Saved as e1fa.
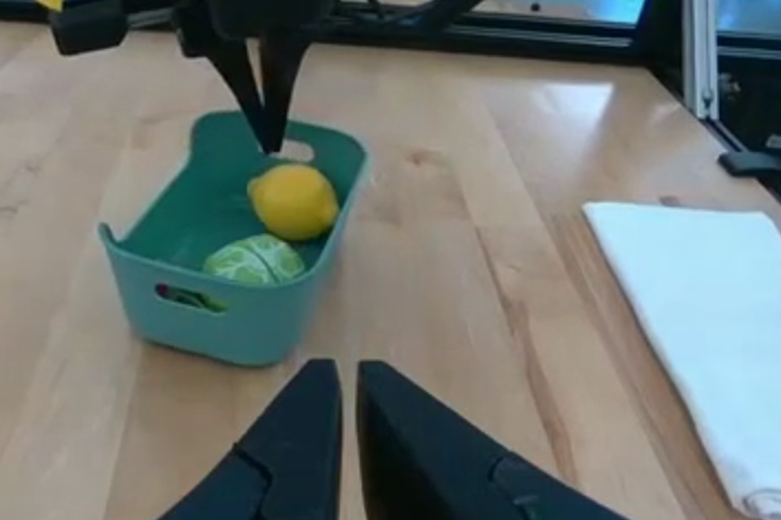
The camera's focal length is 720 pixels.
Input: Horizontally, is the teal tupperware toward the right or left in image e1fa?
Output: Left
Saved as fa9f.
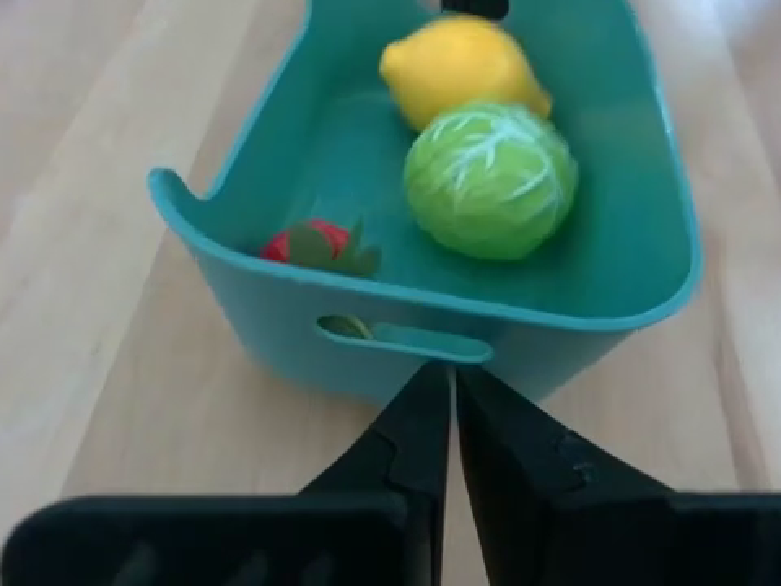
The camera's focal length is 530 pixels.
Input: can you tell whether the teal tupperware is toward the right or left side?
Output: Right
